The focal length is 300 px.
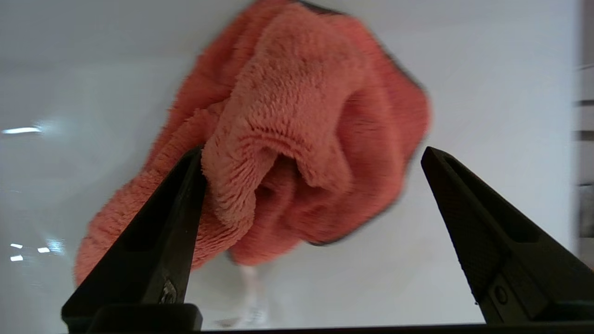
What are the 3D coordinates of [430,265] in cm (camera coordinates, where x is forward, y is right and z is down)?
(18.0, 8.0, 5.8)

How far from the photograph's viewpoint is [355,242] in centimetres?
16.9

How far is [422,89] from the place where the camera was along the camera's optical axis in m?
0.159

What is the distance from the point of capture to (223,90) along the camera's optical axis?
125 mm

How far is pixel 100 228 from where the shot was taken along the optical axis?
0.336 ft

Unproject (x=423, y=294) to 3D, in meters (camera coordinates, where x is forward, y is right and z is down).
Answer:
(0.182, 0.077, 0.077)

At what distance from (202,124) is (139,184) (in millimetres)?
31

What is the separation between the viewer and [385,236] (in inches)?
6.65

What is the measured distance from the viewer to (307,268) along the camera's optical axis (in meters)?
0.166

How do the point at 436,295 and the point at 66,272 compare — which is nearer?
the point at 66,272

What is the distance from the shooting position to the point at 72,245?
142 mm

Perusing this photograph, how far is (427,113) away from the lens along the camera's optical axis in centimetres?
16.1

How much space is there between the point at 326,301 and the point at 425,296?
0.212ft

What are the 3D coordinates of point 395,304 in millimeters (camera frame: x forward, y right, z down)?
(176, 57, 80)

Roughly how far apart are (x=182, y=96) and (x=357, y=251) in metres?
0.121

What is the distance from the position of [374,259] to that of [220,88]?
12.3cm

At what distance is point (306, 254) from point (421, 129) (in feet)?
0.305

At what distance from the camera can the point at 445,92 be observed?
16.1cm

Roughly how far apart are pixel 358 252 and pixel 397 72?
100mm
